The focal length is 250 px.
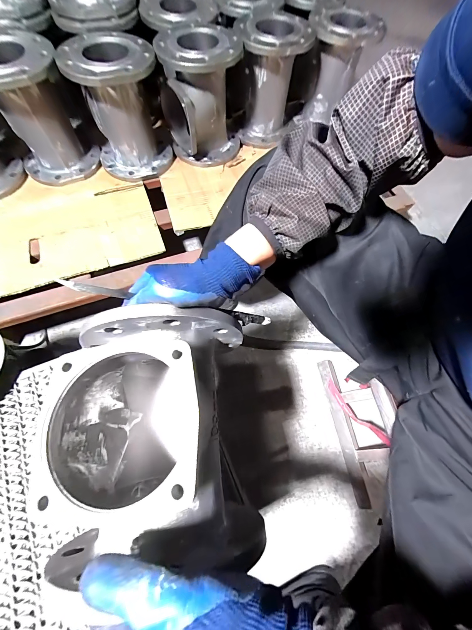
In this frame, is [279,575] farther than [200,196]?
No

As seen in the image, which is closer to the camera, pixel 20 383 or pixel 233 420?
pixel 20 383

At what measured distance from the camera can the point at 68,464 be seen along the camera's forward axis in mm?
243

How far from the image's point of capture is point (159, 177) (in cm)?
78.6

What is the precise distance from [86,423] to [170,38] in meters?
0.89

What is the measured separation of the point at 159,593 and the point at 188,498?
0.171 ft

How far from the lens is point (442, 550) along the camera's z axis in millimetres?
231

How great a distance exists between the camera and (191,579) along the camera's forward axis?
0.17 metres

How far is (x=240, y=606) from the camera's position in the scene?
0.526ft

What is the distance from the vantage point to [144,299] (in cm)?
26.8

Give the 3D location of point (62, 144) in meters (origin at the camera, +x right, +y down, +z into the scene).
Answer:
(-0.478, -0.468, 0.686)

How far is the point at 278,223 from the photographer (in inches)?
10.09

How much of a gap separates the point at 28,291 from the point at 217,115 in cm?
68.5

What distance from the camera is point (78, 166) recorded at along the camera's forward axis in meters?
0.73

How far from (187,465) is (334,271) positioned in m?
0.29

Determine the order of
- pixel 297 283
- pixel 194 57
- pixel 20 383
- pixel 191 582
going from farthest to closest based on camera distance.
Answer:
1. pixel 194 57
2. pixel 20 383
3. pixel 297 283
4. pixel 191 582

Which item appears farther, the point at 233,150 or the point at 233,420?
the point at 233,150

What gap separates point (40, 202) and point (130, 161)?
279 mm

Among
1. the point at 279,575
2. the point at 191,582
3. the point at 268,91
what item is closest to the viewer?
the point at 191,582

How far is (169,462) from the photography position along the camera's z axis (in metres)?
0.36

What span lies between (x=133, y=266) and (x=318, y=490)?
0.69 metres

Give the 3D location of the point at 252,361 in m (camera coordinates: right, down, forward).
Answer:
(0.046, 0.127, 0.681)

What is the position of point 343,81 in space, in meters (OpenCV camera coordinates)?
(0.334, -0.722, 0.773)
